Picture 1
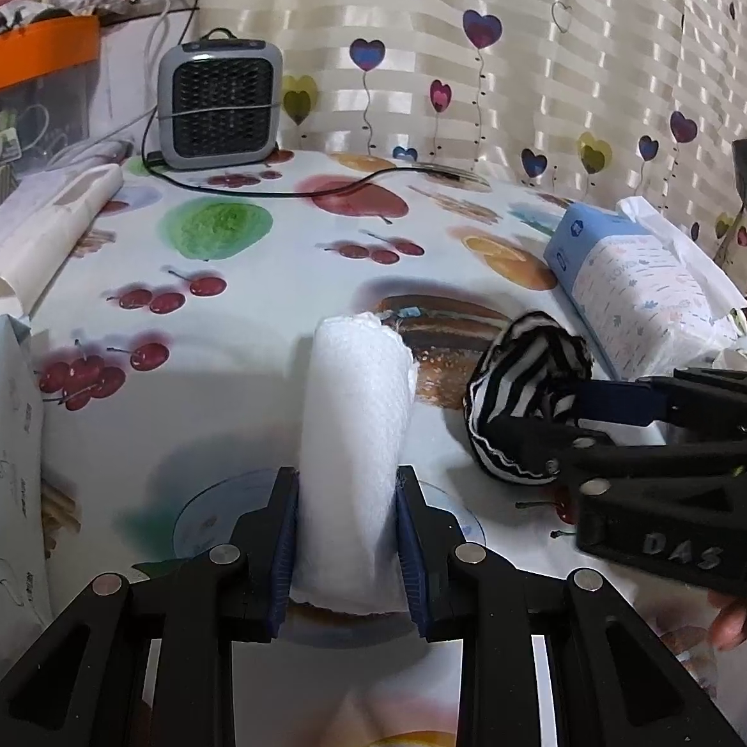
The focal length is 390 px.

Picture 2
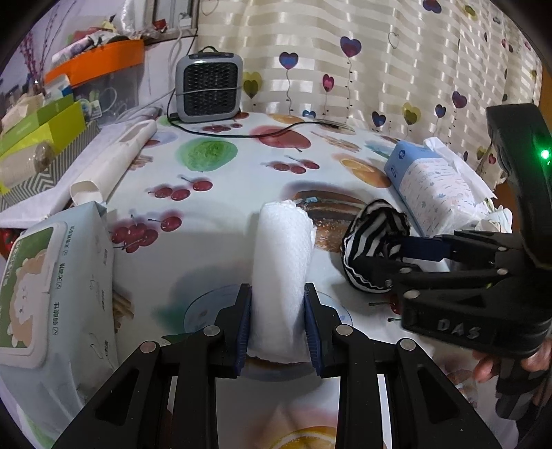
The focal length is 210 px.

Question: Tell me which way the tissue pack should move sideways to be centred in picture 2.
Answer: left

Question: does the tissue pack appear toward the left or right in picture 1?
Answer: right

